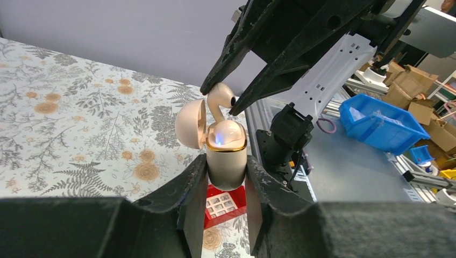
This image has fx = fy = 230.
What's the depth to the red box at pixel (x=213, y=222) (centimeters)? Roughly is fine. 39cm, roughly.
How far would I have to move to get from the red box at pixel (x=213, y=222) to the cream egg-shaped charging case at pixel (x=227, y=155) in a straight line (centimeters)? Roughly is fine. About 31cm, straight-line.
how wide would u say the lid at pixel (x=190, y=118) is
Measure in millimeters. The lid at pixel (x=190, y=118): about 17mm.
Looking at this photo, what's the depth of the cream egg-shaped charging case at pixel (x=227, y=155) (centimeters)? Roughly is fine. Somewhere near 12cm.
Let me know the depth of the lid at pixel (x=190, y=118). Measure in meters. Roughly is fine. Around 0.12m.
